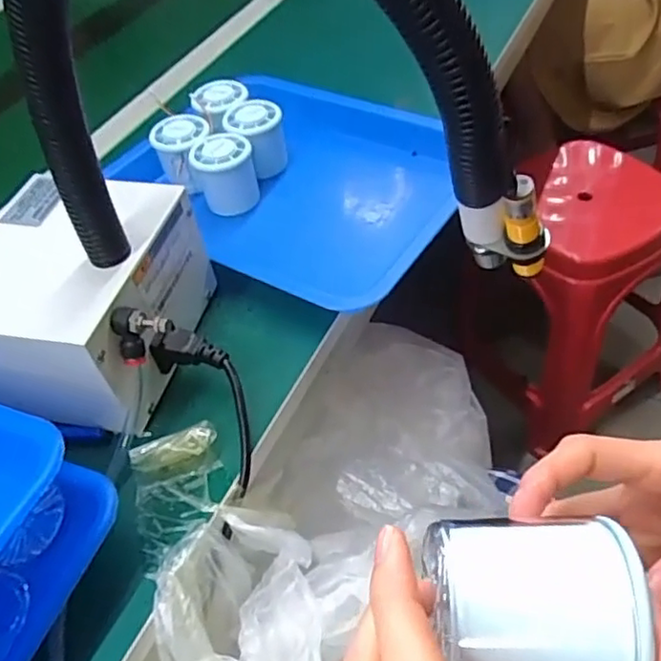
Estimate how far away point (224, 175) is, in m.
0.580
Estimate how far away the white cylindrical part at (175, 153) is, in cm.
62.7
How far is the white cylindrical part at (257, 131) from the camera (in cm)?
63.2
